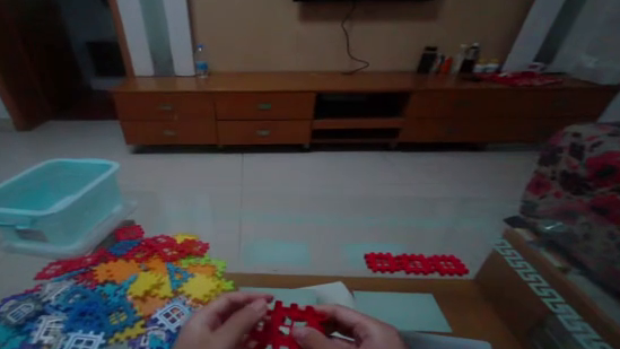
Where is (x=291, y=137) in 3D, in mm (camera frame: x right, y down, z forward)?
(-112, -265, 1931)

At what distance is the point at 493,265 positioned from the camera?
38.86 inches

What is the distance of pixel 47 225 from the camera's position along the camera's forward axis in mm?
536

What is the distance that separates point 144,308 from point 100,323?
0.202ft

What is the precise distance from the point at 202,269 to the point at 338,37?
1.891 metres

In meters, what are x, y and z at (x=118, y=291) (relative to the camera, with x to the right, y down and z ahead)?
(-0.287, 0.232, 0.476)

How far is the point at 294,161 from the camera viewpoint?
6.546 ft

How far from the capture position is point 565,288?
719 millimetres

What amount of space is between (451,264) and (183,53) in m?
1.907

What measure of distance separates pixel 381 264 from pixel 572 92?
2115mm

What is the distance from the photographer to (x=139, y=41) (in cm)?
184.6

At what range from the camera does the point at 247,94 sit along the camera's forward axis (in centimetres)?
175.4

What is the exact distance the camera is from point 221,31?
188.9 cm

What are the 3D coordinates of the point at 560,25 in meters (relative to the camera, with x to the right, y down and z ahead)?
(1.247, -0.993, 2.068)

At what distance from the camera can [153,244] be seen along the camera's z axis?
0.601 metres

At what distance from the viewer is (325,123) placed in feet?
6.391
